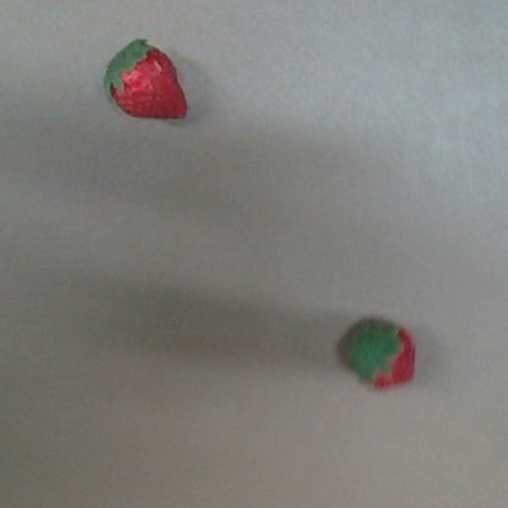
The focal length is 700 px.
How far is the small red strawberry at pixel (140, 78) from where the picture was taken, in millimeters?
291

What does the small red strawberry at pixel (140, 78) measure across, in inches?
1.4

